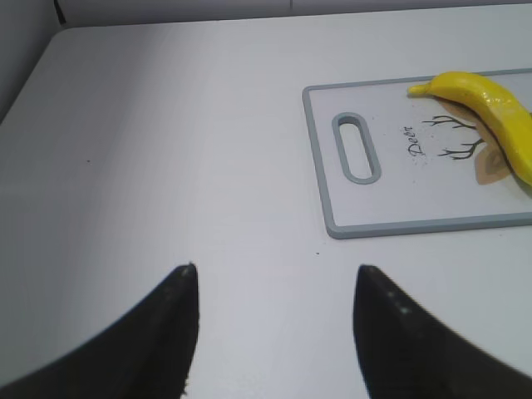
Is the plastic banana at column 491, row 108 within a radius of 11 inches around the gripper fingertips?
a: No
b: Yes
a
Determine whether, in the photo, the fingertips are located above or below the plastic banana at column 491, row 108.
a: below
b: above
a
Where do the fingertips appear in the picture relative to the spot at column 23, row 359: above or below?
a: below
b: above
b
